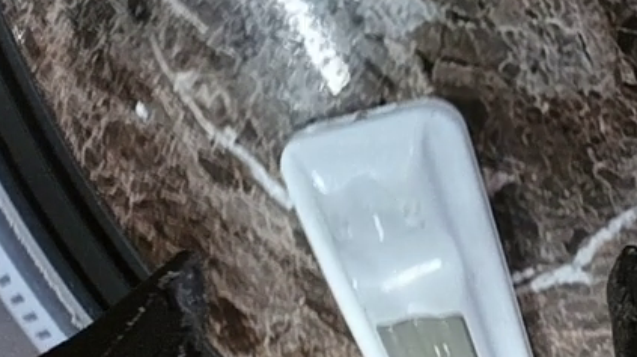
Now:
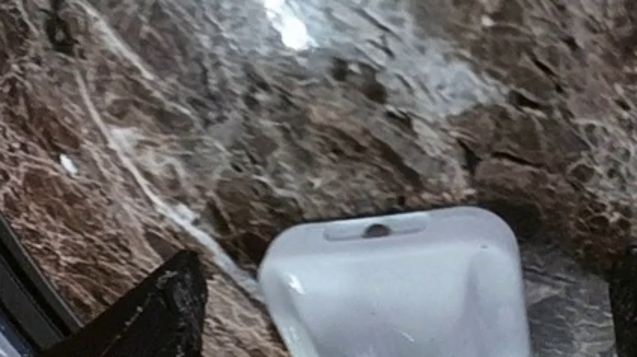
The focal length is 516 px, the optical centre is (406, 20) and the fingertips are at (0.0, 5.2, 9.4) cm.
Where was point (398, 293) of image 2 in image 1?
[375, 160]
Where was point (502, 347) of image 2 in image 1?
[459, 201]
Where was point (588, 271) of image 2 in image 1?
[534, 159]
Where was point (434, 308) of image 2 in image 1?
[401, 168]
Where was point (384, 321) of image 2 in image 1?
[367, 184]
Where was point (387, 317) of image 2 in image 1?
[368, 179]
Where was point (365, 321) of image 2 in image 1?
[353, 183]
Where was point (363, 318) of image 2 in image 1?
[352, 180]
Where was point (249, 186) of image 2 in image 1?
[275, 104]
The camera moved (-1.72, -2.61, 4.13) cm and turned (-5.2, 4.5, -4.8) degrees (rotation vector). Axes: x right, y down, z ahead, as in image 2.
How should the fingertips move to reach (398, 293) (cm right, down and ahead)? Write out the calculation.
Match in image 1: (375, 160)
Lens distortion: too large to triangulate
Estimated depth ~ 7.7 cm
Right of the camera ~ -0.1 cm
Down from the camera ~ 4.5 cm
From the fingertips = (right, down, depth) - fingertips = (-0.1, 4.5, 7.7) - (0.0, 5.2, 9.4) = (-0.1, -0.7, -1.7) cm
Between the fingers? maybe
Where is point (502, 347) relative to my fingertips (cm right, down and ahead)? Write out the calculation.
Match in image 1: (459, 201)
Lens distortion: too large to triangulate
Estimated depth ~ 8.1 cm
Right of the camera ~ 1.8 cm
Down from the camera ~ 6.0 cm
From the fingertips = (right, down, depth) - fingertips = (1.8, 6.0, 8.1) - (0.0, 5.2, 9.4) = (1.8, 0.8, -1.3) cm
Between the fingers? yes
